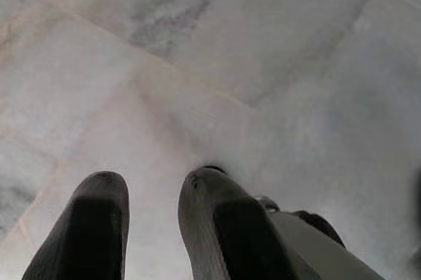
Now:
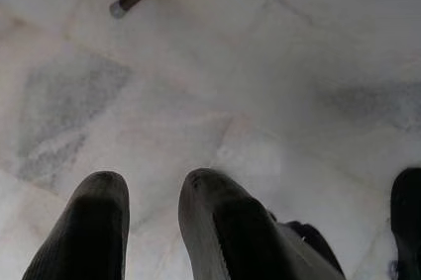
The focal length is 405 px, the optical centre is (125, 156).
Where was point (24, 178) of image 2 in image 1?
[137, 44]
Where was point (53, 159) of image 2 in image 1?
[171, 25]
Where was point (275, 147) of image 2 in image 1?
out of view
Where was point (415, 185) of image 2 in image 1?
out of view
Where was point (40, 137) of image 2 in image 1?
[158, 0]
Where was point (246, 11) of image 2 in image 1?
out of view
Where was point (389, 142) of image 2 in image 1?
out of view
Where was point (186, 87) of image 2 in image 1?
out of view
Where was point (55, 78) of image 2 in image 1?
out of view
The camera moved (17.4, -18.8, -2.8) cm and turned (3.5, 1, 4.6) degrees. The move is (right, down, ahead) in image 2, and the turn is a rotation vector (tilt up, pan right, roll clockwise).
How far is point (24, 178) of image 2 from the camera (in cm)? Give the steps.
In image 1: (137, 44)
Lens distortion: small
Without the rotation = (137, 44) rotated by (-3.5, -1, -4.6) degrees = (122, 70)
Parallax in y = 70 - 178 = -108 px
Pixels from centre = 70 - 156 = -86 px
Depth = (focal length × move down - pixels from centre × move ahead) / parallax = (405 × (-18.8) - (-86) × (-2.8)) / (-108) = (-7614 - 240.8) / (-108) = -7854.8 / (-108) = 72.7 cm
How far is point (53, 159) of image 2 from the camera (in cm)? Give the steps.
In image 1: (171, 25)
Lens distortion: small
Without the rotation = (171, 25) rotated by (-3.5, -1, -4.6) degrees = (154, 49)
Parallax in y = 49 - 159 = -110 px
Pixels from centre = 49 - 156 = -107 px
Depth = (focal length × move down - pixels from centre × move ahead) / parallax = (405 × (-18.8) - (-107) × (-2.8)) / (-110) = (-7614 - 299.6) / (-110) = -7913.6 / (-110) = 71.9 cm
